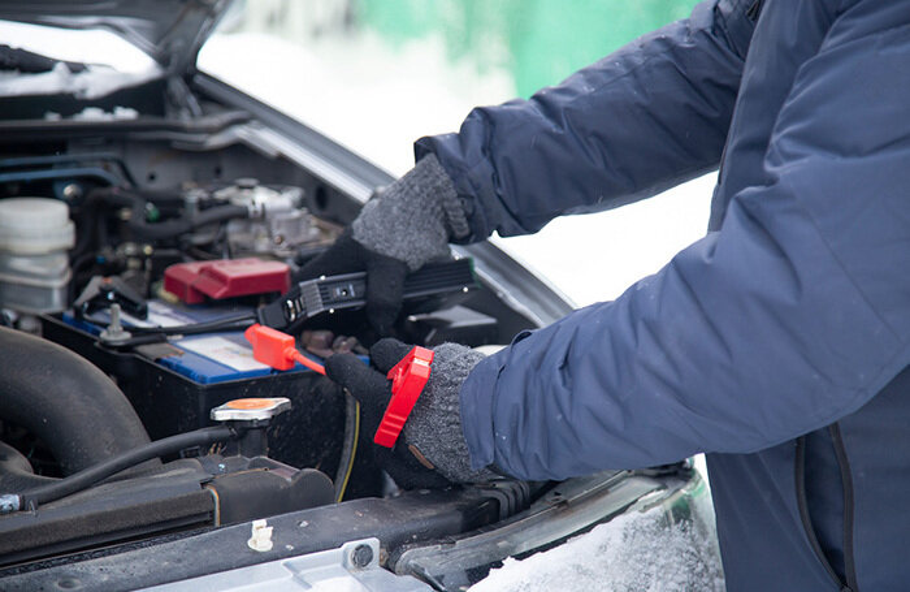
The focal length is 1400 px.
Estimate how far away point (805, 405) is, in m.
0.722
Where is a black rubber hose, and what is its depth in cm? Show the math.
Pixel: (183, 223)
Endpoints: (131, 229), (248, 211)
Size in the image = sqrt((248 - 131)**2 + (229 - 211)**2) = 118 px
Physical size ~ 10.3 cm
Distance = focal length * physical size / size in the image = 1400 * 10.3 / 118 = 122.2 cm
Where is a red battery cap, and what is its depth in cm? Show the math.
Pixel: (225, 279)
Endpoints: (164, 282), (290, 275)
Size in the image = sqrt((290 - 164)**2 + (282 - 275)**2) = 126 px
Physical size ~ 9.9 cm
Distance = focal length * physical size / size in the image = 1400 * 9.9 / 126 = 110.0 cm
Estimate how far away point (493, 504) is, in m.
0.878
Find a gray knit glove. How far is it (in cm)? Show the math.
Pixel: (395, 238)
Endpoints: (300, 280), (450, 178)
Size in the image = sqrt((450 - 300)**2 + (280 - 178)**2) = 181 px
Physical size ~ 13.1 cm
Distance = focal length * physical size / size in the image = 1400 * 13.1 / 181 = 101.3 cm
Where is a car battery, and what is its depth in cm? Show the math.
Pixel: (208, 380)
Endpoints: (42, 318), (343, 430)
Size in the image = sqrt((343 - 42)**2 + (430 - 318)**2) = 321 px
Physical size ~ 22.6 cm
Distance = focal length * physical size / size in the image = 1400 * 22.6 / 321 = 98.6 cm
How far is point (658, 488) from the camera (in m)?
0.940
